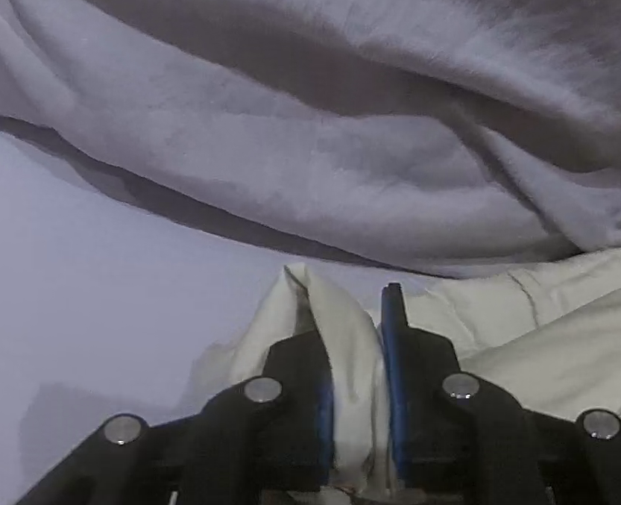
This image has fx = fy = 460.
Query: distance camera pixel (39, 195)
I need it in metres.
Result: about 0.259 m
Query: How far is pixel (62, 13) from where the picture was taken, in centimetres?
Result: about 18.5 cm
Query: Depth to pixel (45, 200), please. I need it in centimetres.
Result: about 25.8 cm
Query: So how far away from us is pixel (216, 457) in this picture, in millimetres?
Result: about 68 mm
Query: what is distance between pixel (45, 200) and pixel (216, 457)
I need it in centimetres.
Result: about 25.2 cm
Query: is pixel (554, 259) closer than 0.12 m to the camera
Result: no
